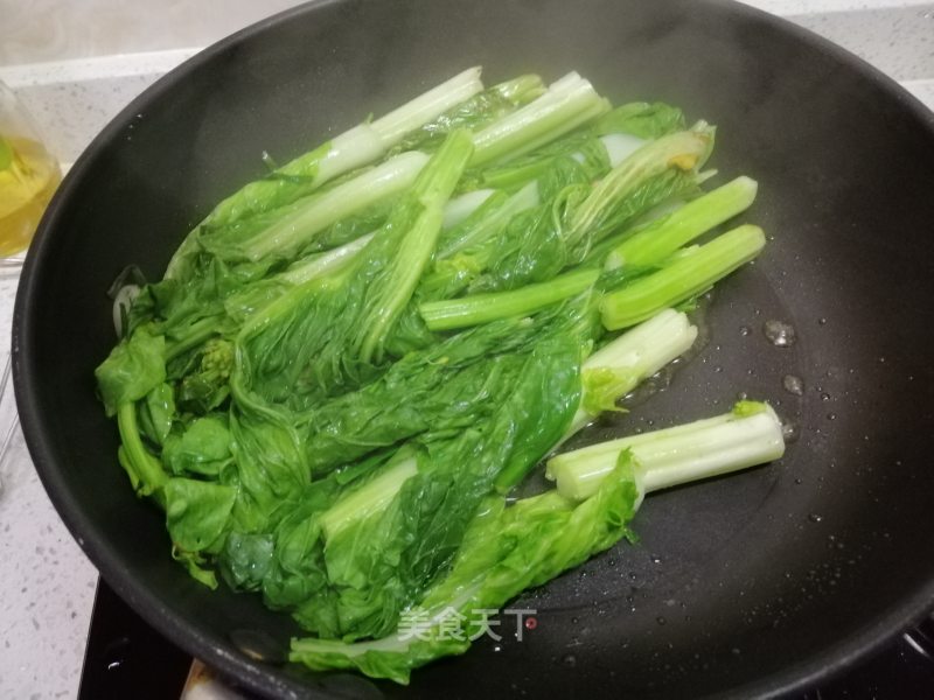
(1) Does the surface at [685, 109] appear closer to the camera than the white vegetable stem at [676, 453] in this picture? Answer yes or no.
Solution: No
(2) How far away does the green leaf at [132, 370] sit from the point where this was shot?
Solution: About 0.363 m.
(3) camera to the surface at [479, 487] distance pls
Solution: Roughly 0.354 m from the viewpoint.
